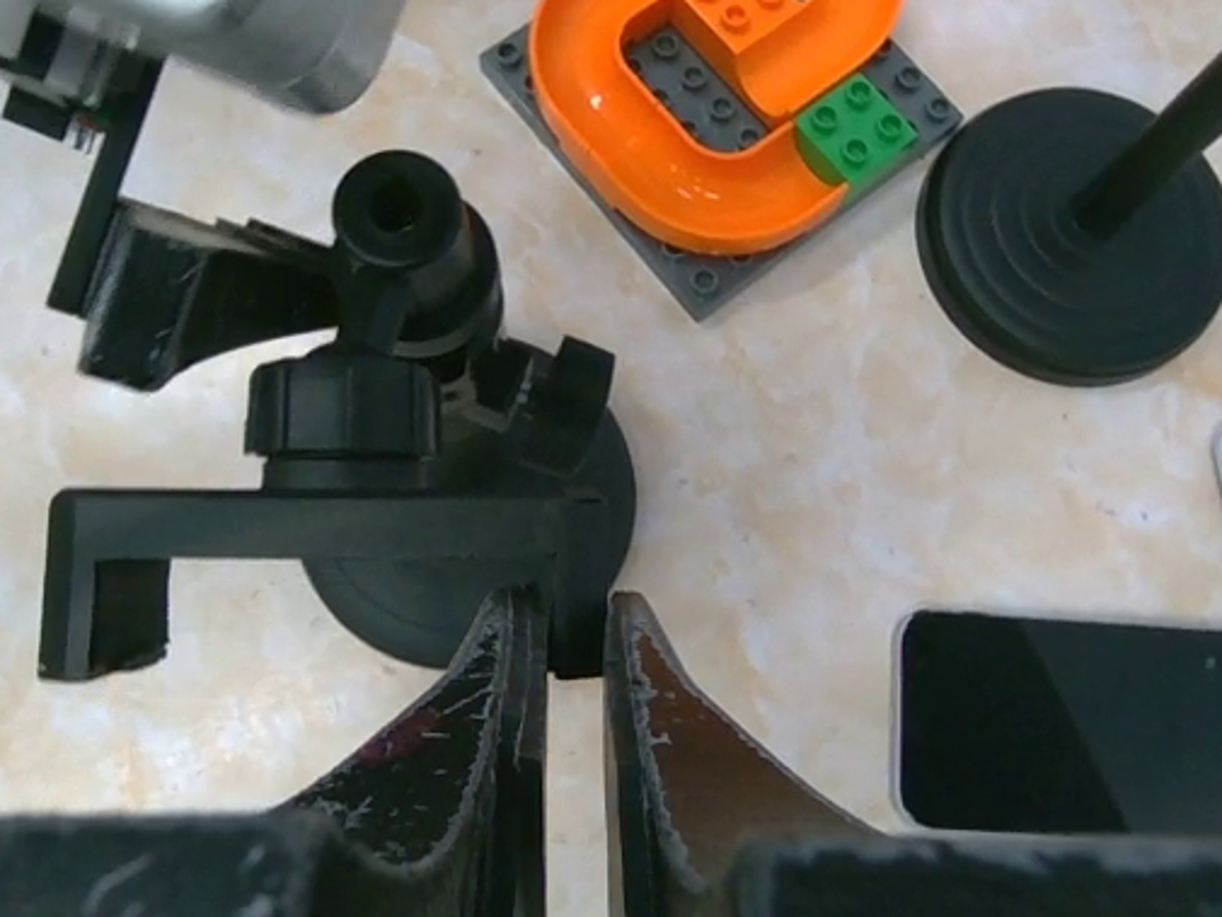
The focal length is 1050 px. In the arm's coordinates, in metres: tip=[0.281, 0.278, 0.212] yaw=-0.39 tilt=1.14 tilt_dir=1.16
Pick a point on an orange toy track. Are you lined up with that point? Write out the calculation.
Orange toy track: pixel (715, 202)
Spot straight below the gripper: (578, 613)
Gap right in the picture: about 0.052 m
Gap up in the picture: about 0.164 m
Picture right, in the arm's axes = (cos(yaw), sin(yaw)) = (cos(-0.39), sin(-0.39)) = (0.925, -0.380)
Picture up, in the arm's axes = (-sin(yaw), cos(yaw)) = (0.380, 0.925)
Move = gap right * picture right + gap up * picture up = 0.052 * (0.925, -0.380) + 0.164 * (0.380, 0.925) = (0.110, 0.132) m
Goal = tip + move = (0.281, 0.278) + (0.110, 0.132) = (0.391, 0.410) m
Length of the move = sqrt(0.110^2 + 0.132^2) = 0.172 m
Lined up (within 0.02 m)? 0.172 >= 0.02, so no
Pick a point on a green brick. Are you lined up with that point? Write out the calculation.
Green brick: pixel (857, 129)
Spot straight below the gripper: (578, 613)
Gap right in the picture: about 0.101 m
Gap up in the picture: about 0.189 m
Picture right, in the arm's axes = (cos(yaw), sin(yaw)) = (cos(-0.39), sin(-0.39)) = (0.925, -0.380)
Picture up, in the arm's axes = (-sin(yaw), cos(yaw)) = (0.380, 0.925)
Move = gap right * picture right + gap up * picture up = 0.101 * (0.925, -0.380) + 0.189 * (0.380, 0.925) = (0.165, 0.136) m
Goal = tip + move = (0.281, 0.278) + (0.165, 0.136) = (0.446, 0.414) m
Length of the move = sqrt(0.165^2 + 0.136^2) = 0.214 m
Lined up (within 0.02 m)? 0.214 >= 0.02, so no
